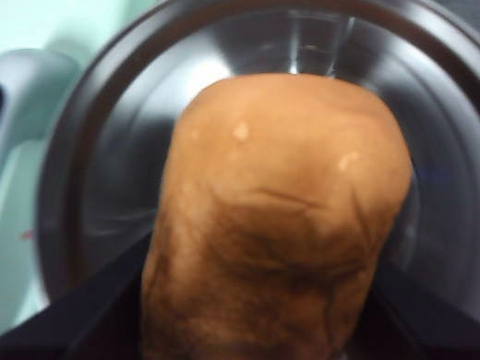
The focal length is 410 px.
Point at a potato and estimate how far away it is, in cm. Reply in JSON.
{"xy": [277, 213], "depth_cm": 6.7}
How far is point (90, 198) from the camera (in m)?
0.127
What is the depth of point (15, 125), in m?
0.142
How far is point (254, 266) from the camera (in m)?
0.070
